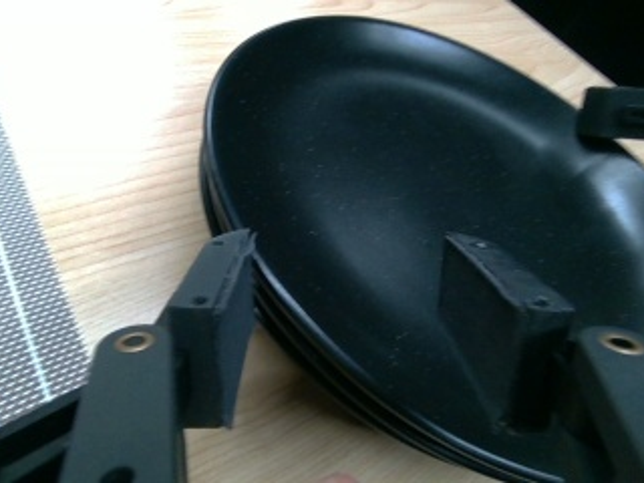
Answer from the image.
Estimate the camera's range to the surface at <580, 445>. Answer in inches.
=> 2.5 inches, roughly.
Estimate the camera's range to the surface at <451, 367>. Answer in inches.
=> 5.3 inches, roughly.
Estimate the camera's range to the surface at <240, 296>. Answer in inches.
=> 3.2 inches, roughly.
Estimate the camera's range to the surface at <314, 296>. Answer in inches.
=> 4.8 inches, roughly.
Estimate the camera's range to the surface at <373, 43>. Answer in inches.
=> 8.4 inches, roughly.
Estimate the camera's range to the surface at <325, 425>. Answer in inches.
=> 5.5 inches, roughly.
